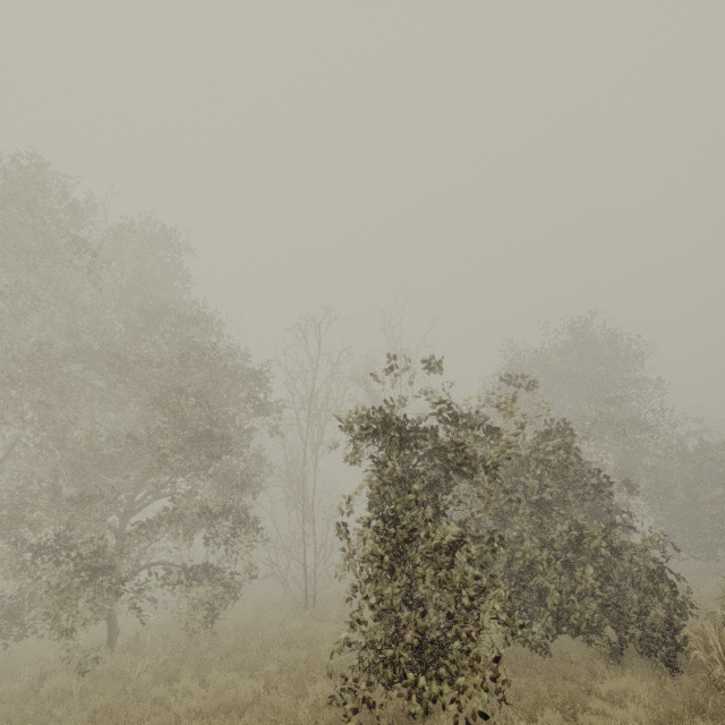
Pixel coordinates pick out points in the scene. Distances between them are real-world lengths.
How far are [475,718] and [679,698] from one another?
458 centimetres

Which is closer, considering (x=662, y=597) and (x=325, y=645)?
(x=662, y=597)

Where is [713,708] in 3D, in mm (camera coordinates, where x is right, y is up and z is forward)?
(5497, -5426, 5684)

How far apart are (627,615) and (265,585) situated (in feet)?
81.4

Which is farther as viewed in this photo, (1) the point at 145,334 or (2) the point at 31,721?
(1) the point at 145,334

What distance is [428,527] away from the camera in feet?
15.5

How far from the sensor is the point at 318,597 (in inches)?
741

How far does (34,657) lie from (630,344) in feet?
96.7

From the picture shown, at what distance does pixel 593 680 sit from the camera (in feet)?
22.6

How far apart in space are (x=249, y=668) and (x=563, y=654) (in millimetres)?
7517

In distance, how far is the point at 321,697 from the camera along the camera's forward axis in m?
6.60

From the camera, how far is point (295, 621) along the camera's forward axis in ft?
40.9

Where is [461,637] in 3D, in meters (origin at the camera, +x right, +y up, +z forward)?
(1.30, -3.59, 4.74)

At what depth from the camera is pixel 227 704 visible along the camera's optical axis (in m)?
6.85

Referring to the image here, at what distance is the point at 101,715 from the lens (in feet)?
22.4

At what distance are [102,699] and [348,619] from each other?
745cm

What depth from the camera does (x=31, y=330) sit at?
1316 centimetres

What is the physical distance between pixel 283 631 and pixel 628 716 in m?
9.86

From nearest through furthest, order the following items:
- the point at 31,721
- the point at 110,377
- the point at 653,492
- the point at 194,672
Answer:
the point at 31,721 < the point at 194,672 < the point at 110,377 < the point at 653,492

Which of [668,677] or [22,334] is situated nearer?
[668,677]

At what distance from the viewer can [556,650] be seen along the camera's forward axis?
7.97m

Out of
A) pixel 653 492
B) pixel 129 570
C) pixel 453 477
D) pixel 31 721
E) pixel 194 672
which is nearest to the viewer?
pixel 453 477

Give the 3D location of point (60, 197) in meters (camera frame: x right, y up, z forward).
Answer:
(-9.40, 5.13, 11.29)
